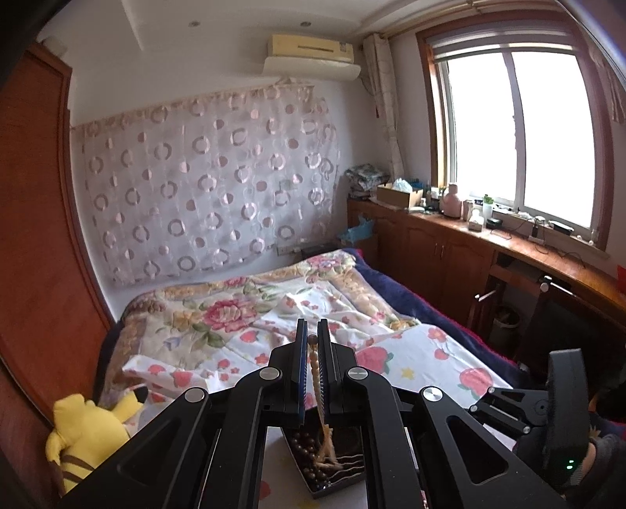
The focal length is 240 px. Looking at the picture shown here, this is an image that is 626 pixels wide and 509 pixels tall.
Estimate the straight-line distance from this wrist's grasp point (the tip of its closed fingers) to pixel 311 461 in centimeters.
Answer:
25.8

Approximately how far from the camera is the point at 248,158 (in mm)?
1785

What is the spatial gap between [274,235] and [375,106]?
5.442 ft

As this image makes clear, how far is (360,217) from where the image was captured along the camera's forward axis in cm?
212.6

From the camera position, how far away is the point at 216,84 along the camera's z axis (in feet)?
4.69

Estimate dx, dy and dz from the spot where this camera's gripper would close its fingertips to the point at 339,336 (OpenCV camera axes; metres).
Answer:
(0.097, 0.217, 0.712)

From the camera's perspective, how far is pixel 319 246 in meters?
2.26

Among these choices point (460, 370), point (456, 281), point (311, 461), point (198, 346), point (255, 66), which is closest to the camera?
point (311, 461)

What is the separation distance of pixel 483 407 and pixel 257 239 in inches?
81.47

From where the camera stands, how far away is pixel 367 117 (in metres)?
2.05

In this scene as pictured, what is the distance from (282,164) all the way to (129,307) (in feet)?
5.24

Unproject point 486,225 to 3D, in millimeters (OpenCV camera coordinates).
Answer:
(1159, -273, 1283)

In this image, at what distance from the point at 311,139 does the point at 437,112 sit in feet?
3.71

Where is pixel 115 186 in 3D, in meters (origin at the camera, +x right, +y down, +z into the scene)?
(-1.585, -0.637, 1.367)

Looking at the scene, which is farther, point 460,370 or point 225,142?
point 225,142

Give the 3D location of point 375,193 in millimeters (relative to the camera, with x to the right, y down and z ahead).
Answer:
(548, -642, 2000)

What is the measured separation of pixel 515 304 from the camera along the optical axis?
3.993ft

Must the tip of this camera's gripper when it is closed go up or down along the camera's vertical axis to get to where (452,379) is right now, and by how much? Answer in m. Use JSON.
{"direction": "down", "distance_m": 0.183}

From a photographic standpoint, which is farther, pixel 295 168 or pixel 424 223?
pixel 295 168

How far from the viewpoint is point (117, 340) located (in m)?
0.80

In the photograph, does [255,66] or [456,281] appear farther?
[255,66]

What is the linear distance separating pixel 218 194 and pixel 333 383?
6.517 ft

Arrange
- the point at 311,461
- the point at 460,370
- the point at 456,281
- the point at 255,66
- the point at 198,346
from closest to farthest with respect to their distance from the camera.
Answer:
the point at 311,461, the point at 460,370, the point at 198,346, the point at 456,281, the point at 255,66

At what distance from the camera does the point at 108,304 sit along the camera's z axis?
1602mm

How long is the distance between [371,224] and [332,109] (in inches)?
45.32

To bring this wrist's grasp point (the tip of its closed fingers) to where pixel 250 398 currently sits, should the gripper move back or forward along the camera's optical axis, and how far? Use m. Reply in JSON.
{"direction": "back", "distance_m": 0.065}

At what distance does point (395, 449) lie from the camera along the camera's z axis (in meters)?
0.05
